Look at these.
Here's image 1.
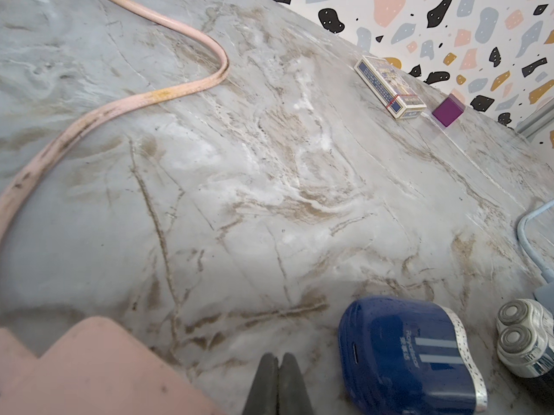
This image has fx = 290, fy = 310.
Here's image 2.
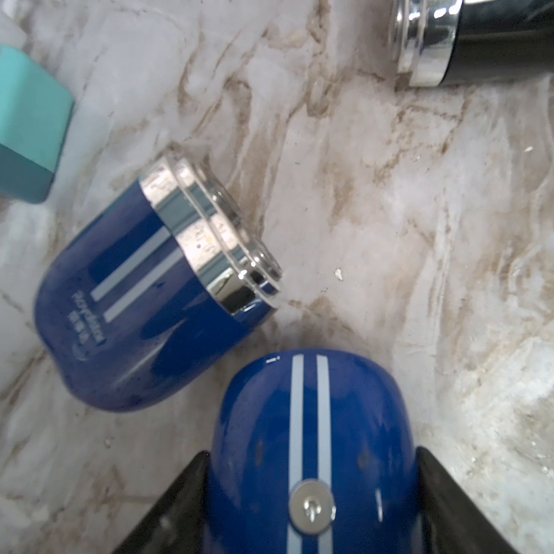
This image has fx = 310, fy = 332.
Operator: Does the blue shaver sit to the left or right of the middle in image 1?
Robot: right
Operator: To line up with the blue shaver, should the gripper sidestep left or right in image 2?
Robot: left
